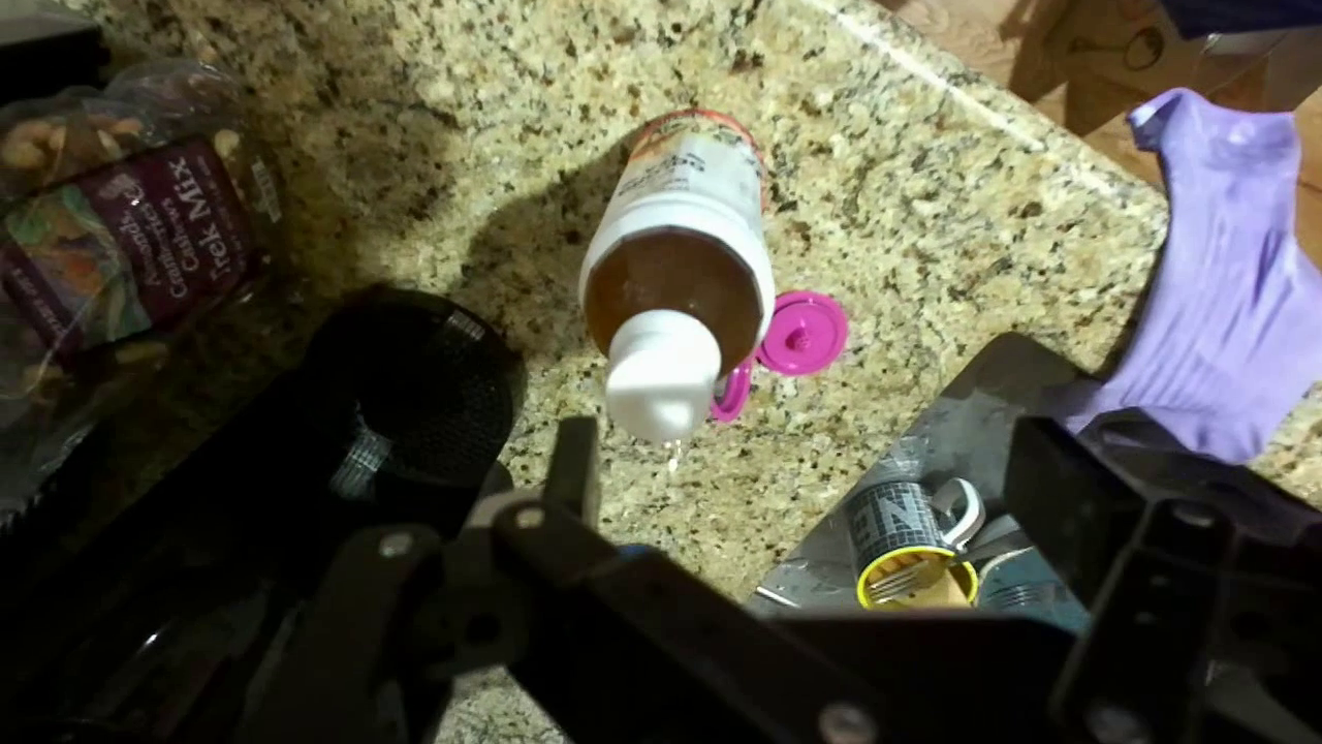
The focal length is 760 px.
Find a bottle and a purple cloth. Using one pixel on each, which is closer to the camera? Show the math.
Bottle: at (677, 249), depth ≈ 21.8 cm
Purple cloth: at (1238, 268), depth ≈ 38.0 cm
Comparison: 21.8 < 38.0
Closer to the camera: bottle
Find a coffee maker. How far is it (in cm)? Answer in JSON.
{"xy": [412, 381], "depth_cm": 42.0}
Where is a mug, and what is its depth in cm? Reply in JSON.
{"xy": [909, 538], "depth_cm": 60.9}
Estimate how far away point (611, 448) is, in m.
0.478
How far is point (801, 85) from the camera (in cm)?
35.5
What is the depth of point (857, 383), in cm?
43.7
